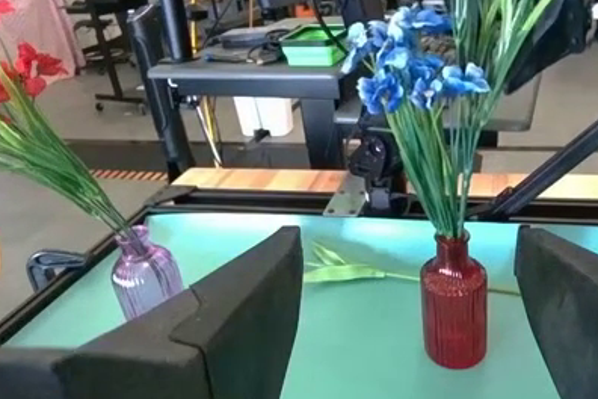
From this photo, how wide is the red vase?
Answer: 5.6 cm
What's the distance to the red vase from the camera position?
Answer: 41.8 cm
